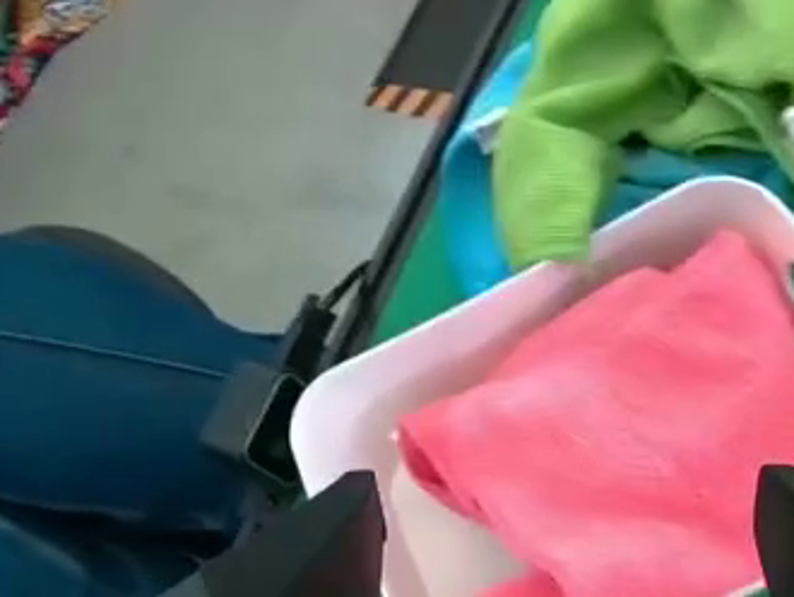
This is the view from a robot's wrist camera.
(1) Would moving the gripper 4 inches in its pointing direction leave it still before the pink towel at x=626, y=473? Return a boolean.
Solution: True
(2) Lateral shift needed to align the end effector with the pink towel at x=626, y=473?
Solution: Right by 1.4 inches.
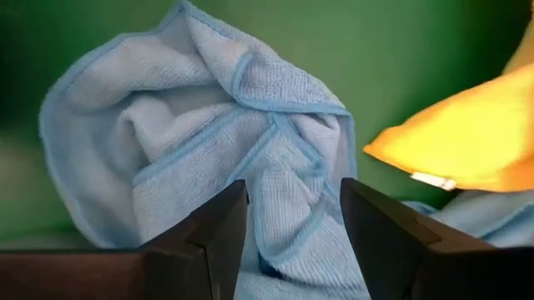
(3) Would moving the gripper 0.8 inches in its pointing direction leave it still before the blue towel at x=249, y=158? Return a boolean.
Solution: True
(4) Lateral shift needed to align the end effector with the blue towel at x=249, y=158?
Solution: Left by 0.8 inches.
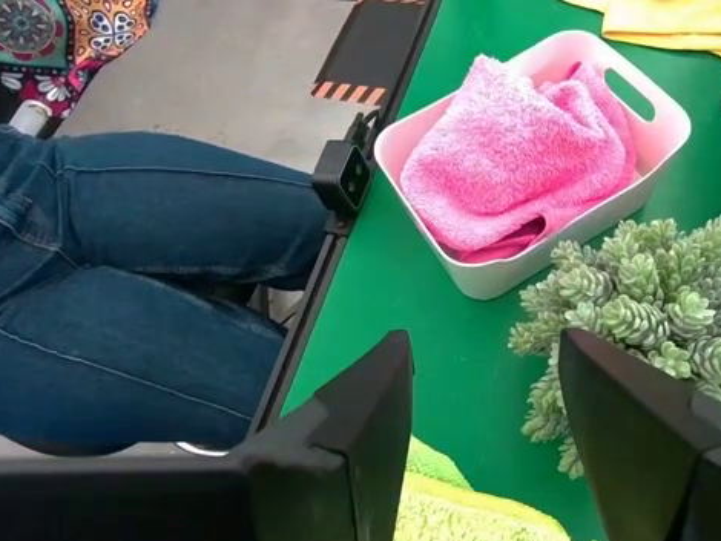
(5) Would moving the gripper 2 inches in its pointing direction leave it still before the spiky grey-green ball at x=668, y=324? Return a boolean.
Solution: True
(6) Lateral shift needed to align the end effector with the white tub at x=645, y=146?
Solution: Right by 5.7 inches.
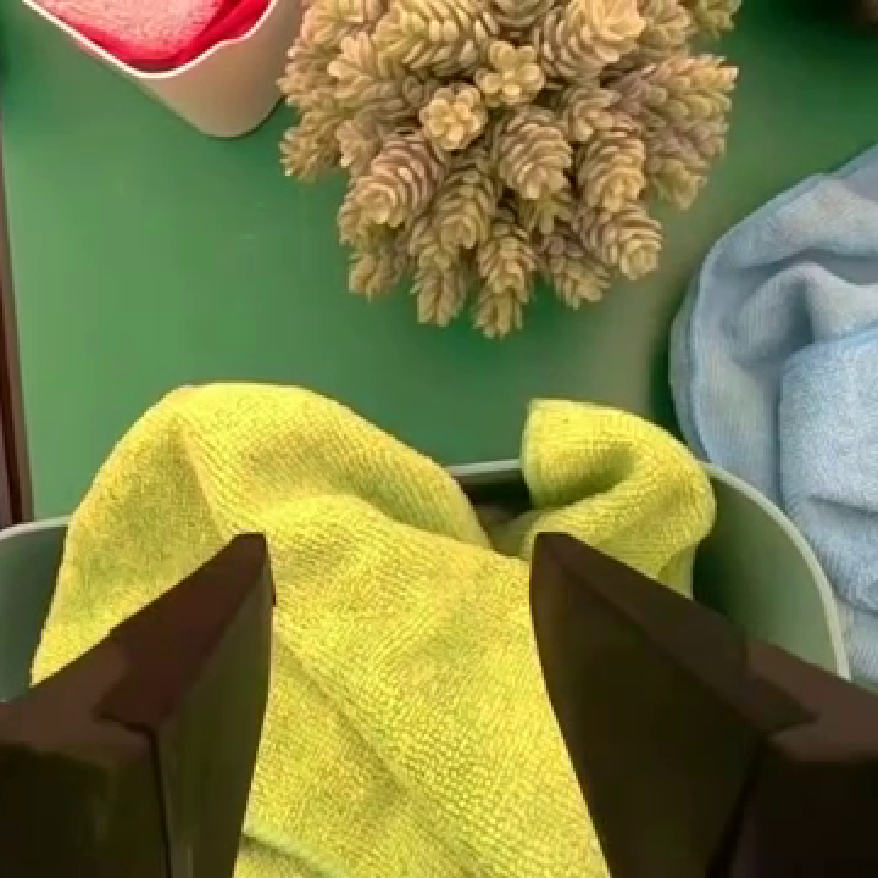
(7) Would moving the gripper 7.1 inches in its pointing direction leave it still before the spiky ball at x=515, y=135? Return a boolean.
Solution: False
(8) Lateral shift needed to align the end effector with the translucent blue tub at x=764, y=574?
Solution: Right by 4.4 inches.
